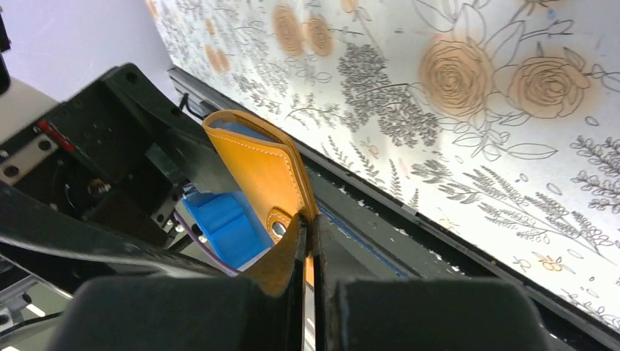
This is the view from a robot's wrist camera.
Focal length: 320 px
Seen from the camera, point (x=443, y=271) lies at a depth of 248 millimeters.
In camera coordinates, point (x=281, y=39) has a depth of 264 millimeters.
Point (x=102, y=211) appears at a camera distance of 181 millimeters.
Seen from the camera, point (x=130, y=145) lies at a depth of 200 millimeters.
